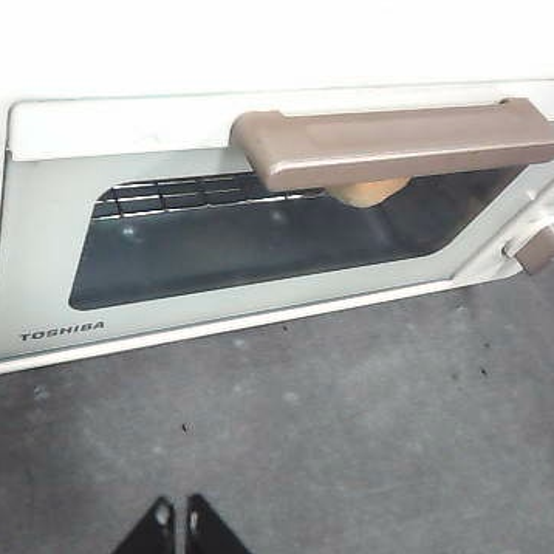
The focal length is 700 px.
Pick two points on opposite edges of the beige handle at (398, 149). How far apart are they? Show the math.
True size ≈ 2.3 cm
Endpoints: (397, 112), (400, 177)
Size in pixels = √((400 − 397)² + (177 − 112)²) = 65 px
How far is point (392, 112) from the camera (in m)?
0.249
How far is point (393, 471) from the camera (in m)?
0.410
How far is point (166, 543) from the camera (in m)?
0.099
